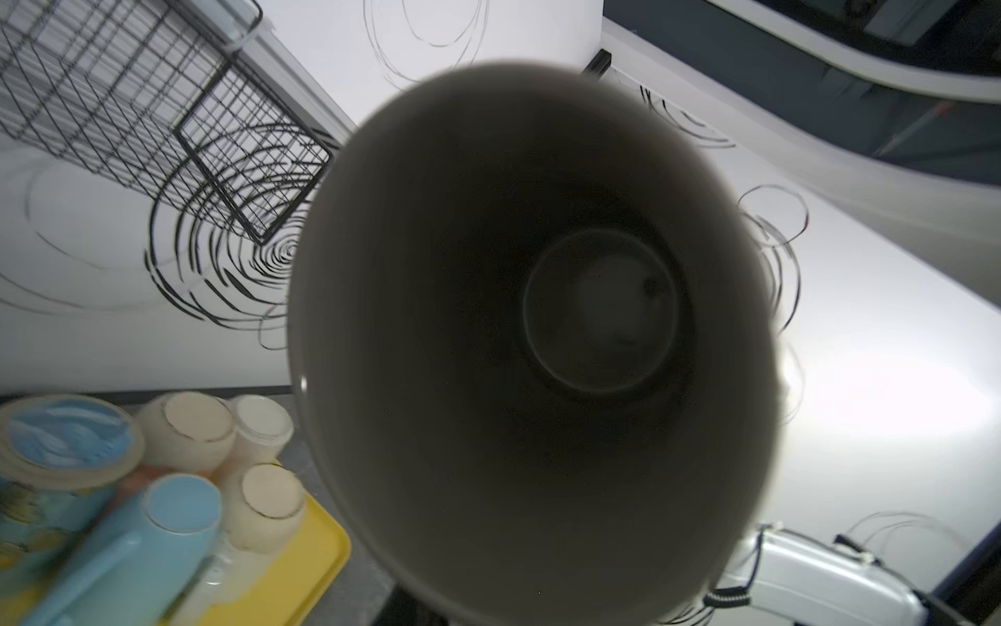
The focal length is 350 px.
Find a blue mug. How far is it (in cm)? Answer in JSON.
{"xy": [133, 564], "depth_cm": 25.5}
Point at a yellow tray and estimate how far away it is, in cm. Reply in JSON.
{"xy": [304, 570], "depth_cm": 42.8}
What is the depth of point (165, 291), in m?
0.428
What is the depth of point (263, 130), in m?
0.391
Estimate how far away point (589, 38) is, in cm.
74.3
